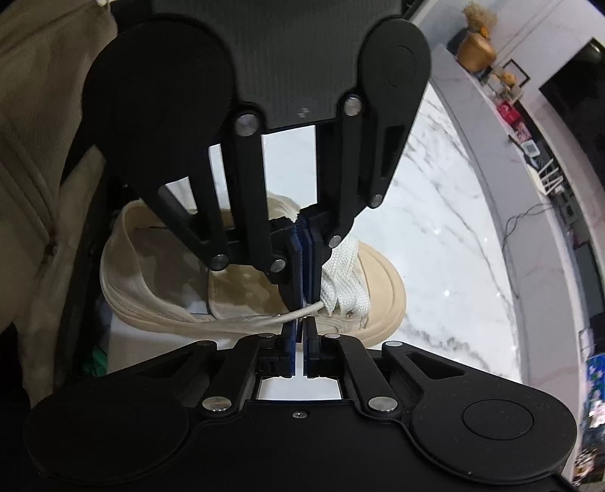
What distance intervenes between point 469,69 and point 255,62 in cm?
250.7

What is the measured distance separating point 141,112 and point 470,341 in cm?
40.9

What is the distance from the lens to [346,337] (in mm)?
107

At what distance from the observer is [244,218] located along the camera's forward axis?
0.096m

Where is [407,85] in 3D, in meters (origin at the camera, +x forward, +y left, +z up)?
(0.092, -0.042, 0.067)

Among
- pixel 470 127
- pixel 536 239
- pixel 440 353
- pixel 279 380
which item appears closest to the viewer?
pixel 279 380

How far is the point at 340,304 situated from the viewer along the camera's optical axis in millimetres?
172

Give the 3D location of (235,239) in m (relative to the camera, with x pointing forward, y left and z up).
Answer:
(0.104, 0.024, 0.006)

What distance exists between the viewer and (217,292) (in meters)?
0.183

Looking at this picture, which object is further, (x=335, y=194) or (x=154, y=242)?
(x=154, y=242)

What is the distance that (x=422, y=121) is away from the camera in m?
0.511

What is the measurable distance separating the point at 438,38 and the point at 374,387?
2933 millimetres

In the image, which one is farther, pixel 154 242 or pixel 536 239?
pixel 536 239

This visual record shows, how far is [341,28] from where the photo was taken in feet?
0.216

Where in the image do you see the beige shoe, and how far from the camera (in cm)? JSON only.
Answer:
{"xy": [378, 288], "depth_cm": 21.5}

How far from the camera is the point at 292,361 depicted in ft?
0.335

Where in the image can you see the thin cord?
(272,320)

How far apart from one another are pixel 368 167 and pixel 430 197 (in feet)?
1.112

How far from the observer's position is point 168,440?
0.039 meters

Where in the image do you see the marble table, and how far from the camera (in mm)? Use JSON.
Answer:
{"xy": [446, 235], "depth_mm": 381}
